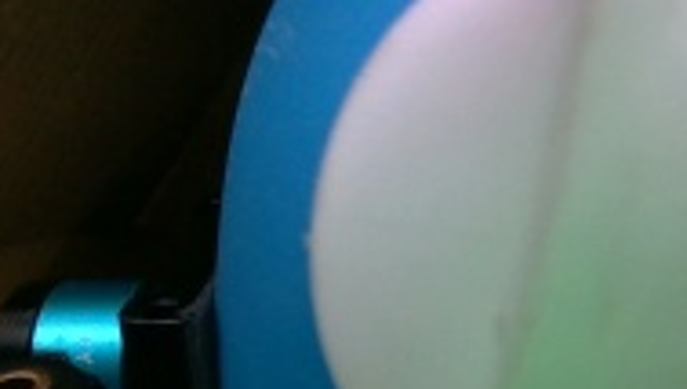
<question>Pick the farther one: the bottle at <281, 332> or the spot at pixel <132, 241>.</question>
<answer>The spot at pixel <132, 241>.</answer>
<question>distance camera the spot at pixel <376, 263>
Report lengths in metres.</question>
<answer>0.065 m.</answer>
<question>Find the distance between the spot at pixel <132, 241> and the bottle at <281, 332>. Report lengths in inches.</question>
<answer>7.0 in.</answer>
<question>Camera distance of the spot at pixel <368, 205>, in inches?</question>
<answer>2.6 in.</answer>
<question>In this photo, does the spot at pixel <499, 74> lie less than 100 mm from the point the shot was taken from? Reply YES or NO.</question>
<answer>YES.</answer>
